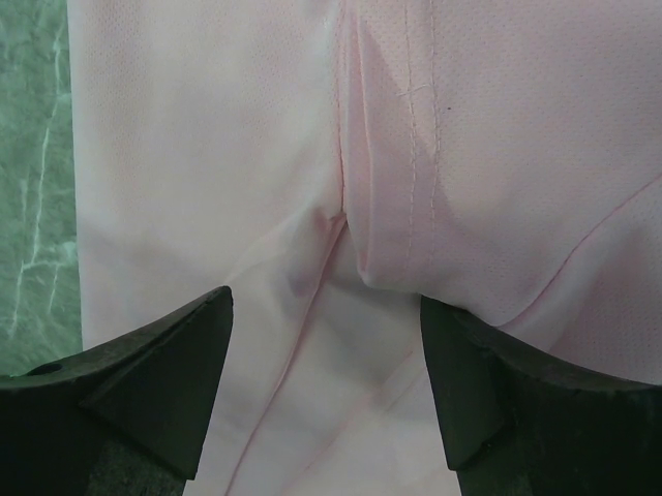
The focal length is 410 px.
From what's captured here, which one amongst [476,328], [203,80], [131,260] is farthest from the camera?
[131,260]

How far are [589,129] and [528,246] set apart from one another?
3.5 centimetres

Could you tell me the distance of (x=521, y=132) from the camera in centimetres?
11.1

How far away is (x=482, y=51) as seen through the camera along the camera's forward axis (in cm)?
10.9

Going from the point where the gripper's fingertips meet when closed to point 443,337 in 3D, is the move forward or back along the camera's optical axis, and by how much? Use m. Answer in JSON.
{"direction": "back", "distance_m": 0.035}

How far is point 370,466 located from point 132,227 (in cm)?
17.1

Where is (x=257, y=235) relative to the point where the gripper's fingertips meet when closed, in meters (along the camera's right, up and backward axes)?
(-0.029, 0.023, -0.023)

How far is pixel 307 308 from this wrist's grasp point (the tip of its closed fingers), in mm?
30

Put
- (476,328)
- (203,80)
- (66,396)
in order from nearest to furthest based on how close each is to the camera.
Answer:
(66,396), (476,328), (203,80)

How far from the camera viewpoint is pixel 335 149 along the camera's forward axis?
5.51 inches

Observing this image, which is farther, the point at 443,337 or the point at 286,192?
the point at 286,192

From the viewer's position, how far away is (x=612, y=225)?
110mm

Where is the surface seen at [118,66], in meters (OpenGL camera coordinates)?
(-0.091, 0.074, -0.166)

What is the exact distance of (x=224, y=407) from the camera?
0.238 metres

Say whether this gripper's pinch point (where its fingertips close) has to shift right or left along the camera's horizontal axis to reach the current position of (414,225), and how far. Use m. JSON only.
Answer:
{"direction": "right", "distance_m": 0.028}

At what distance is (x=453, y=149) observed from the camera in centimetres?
11.6

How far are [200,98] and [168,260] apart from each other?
0.287ft

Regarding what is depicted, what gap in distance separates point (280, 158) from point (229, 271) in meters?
0.065

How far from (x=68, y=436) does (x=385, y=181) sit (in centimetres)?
9.6

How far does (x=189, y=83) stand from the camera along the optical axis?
0.154 m

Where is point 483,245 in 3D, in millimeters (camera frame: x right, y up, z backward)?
(43, 0, -122)

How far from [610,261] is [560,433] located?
79 mm

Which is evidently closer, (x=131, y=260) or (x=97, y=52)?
(x=97, y=52)

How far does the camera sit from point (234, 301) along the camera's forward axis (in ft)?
0.639

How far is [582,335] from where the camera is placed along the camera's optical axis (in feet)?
0.417

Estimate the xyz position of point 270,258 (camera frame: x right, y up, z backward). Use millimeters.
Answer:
(-29, -6, -174)

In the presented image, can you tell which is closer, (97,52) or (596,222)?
(596,222)
